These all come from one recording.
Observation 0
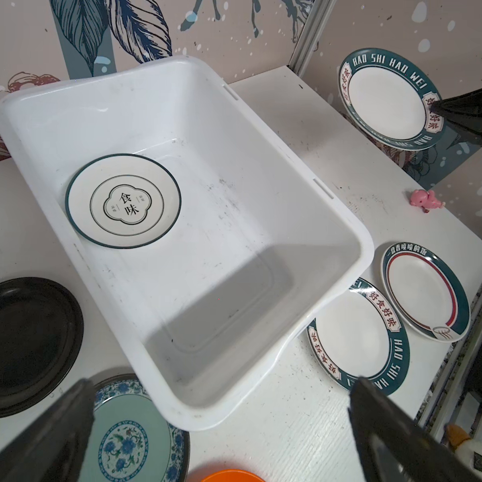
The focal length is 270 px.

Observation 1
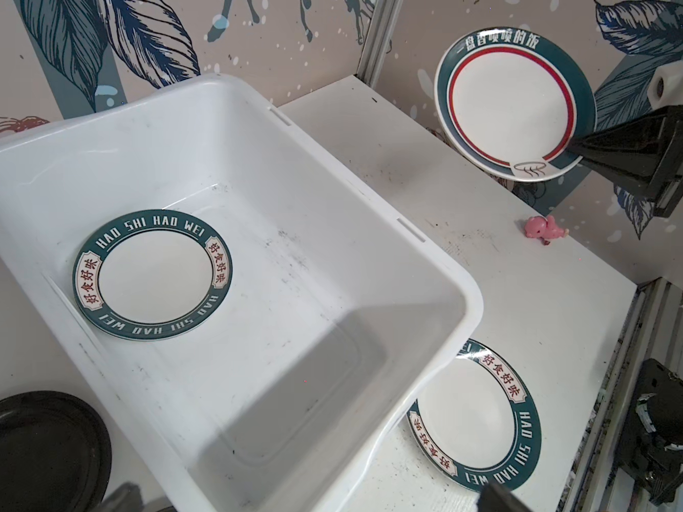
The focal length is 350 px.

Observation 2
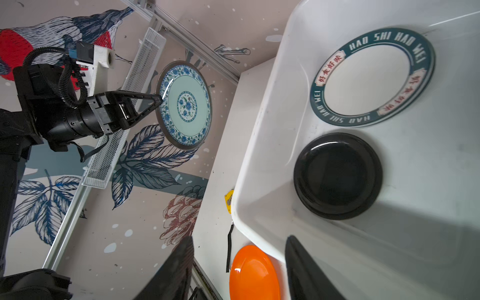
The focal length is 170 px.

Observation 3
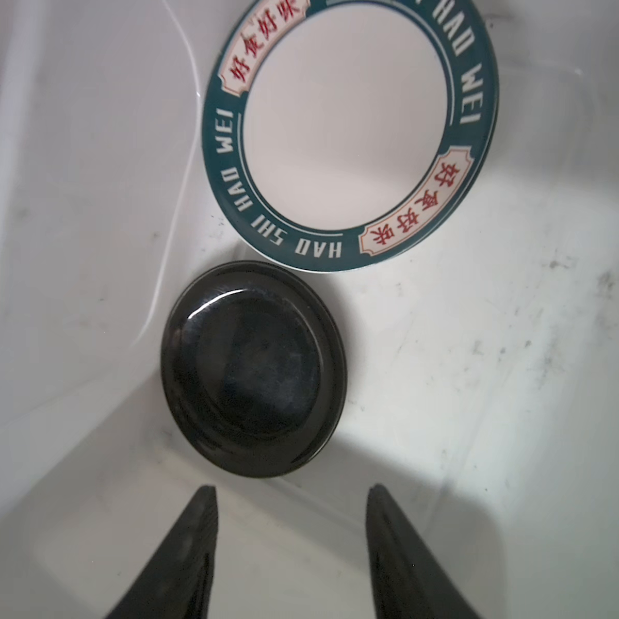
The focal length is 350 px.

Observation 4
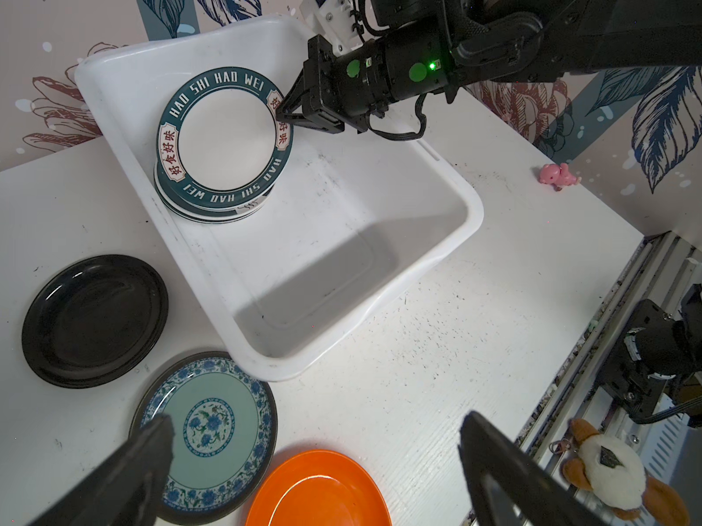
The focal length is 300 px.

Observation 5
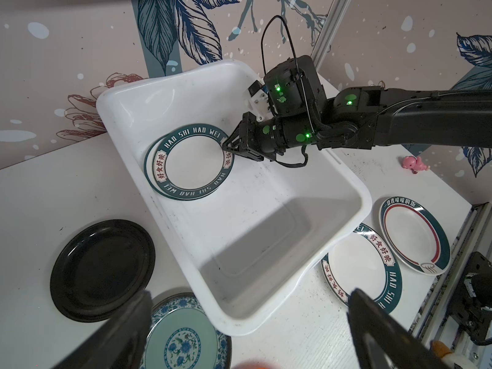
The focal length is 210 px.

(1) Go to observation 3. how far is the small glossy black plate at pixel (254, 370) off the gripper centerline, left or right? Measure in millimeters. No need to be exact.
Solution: Close to 27 mm to the left.
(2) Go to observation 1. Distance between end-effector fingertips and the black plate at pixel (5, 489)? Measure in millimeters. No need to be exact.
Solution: Around 362 mm to the black plate at pixel (5, 489).
